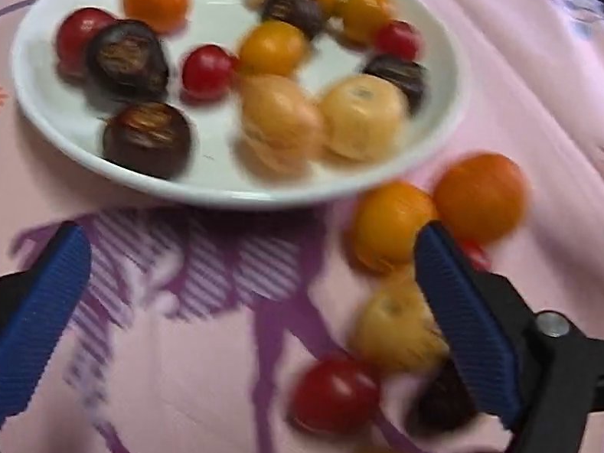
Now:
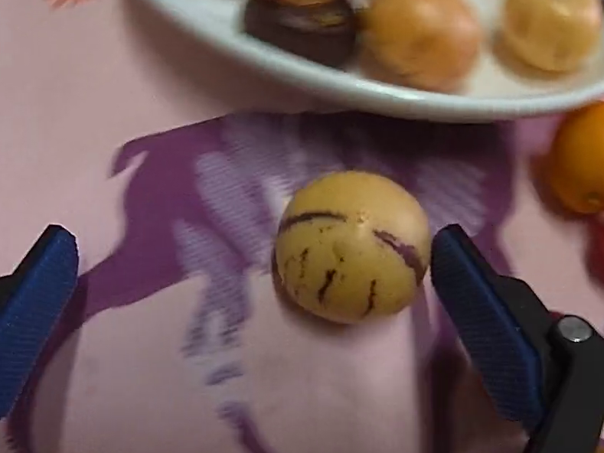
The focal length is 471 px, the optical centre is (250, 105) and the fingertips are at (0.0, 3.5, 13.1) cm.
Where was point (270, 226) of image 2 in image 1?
[126, 294]
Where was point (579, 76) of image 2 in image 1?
[380, 159]
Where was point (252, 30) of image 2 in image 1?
[106, 148]
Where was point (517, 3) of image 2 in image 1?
[326, 108]
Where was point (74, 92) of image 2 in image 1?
out of view
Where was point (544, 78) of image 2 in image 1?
[348, 164]
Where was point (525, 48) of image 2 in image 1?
[332, 142]
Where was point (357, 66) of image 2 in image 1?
[191, 170]
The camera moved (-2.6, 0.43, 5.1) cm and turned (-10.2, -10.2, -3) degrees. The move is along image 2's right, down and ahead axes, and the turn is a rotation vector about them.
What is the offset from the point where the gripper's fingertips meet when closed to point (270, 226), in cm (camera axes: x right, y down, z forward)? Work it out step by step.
In image 1: (126, 294)
Lens distortion: too large to triangulate
Depth ≈ 13.8 cm
Right of the camera = (x - centre x) · depth / focal length = (270 - 250) · 13.8 / 471 = 0.6 cm
Down from the camera = (y - centre y) · depth / focal length = (226 - 105) · 13.8 / 471 = 3.5 cm
Offset = (right, down, depth) - fingertips = (0.6, 3.5, 13.8) - (0.0, 3.5, 13.1) = (0.6, 0.0, 0.7) cm
Is that point where the fingertips would close? maybe
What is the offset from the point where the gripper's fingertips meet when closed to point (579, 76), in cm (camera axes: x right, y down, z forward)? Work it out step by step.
In image 1: (380, 159)
Lens distortion: too large to triangulate
Depth ≈ 14.5 cm
Right of the camera ≈ 12.3 cm
Down from the camera ≈ -1.1 cm
Offset = (right, down, depth) - fingertips = (12.3, -1.1, 14.5) - (0.0, 3.5, 13.1) = (12.3, -4.6, 1.4) cm
Is that point where the fingertips would close? no
